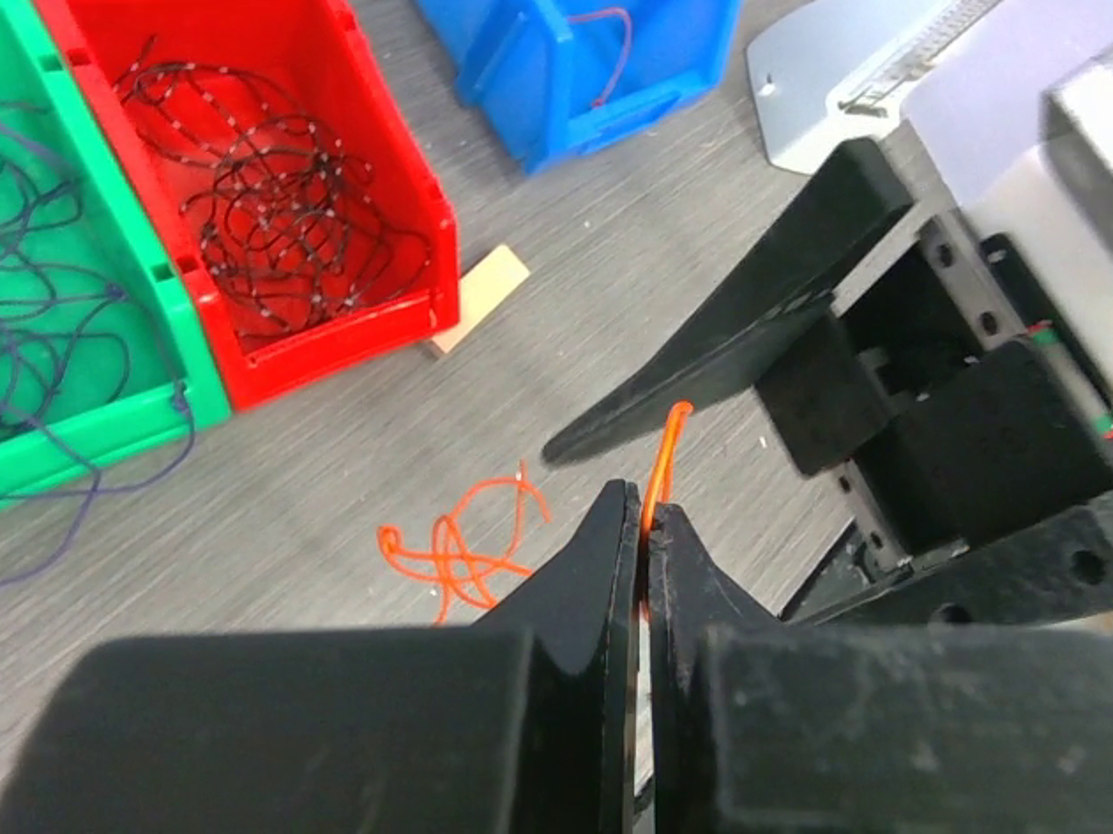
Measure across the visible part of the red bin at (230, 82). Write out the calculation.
True span: about 12.1 cm
Edges: (144, 204), (385, 85)
Span in the image = sqrt((385 - 144)^2 + (204 - 85)^2) = 269 px
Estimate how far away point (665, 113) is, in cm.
51.2
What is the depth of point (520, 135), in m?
0.46
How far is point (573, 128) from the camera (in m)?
0.44
